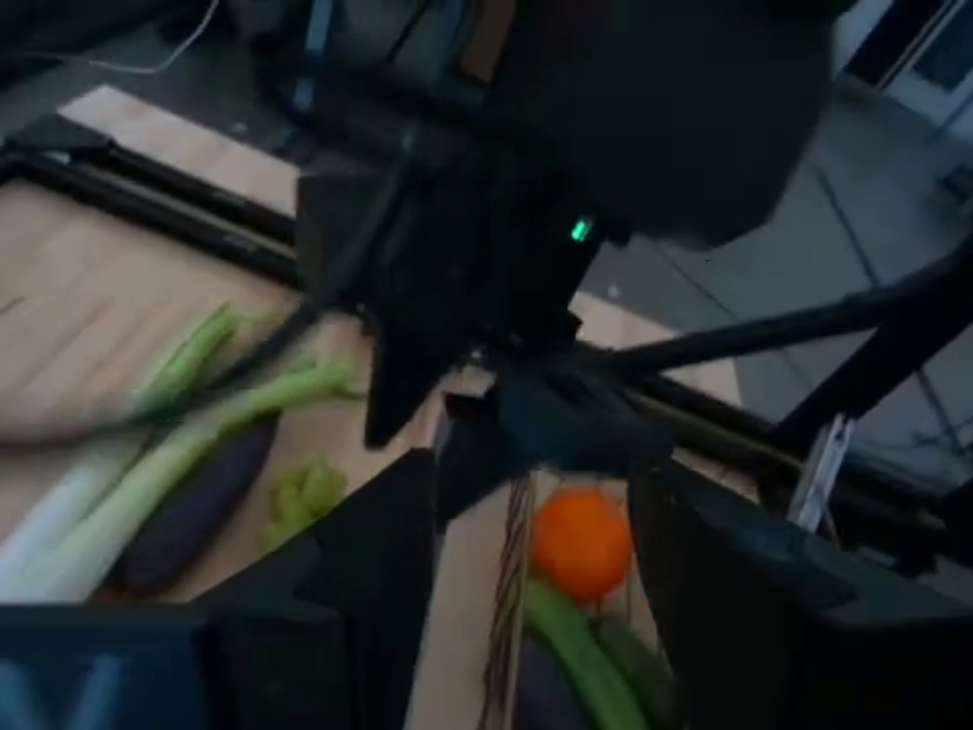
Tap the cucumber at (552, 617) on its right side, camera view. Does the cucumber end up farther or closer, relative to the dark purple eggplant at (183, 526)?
closer
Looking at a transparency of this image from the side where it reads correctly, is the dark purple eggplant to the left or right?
left
